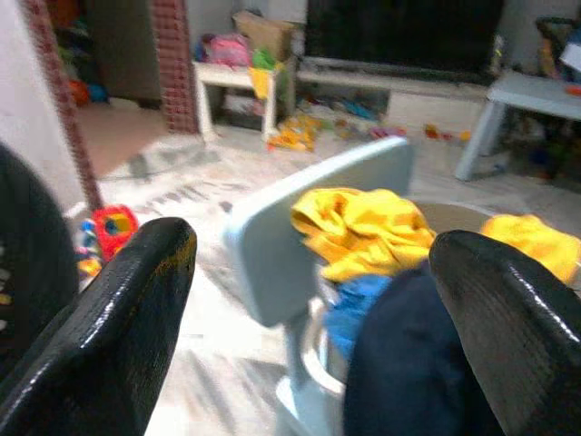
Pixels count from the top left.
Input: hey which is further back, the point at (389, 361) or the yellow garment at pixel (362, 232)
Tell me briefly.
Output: The yellow garment at pixel (362, 232) is further away.
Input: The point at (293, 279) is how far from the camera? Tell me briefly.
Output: The point at (293, 279) sits about 0.470 m away.
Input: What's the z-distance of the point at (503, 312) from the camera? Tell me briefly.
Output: The camera is 0.070 m from the point at (503, 312).
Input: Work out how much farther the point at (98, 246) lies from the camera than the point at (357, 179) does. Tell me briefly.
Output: Around 0.643 m, I think.
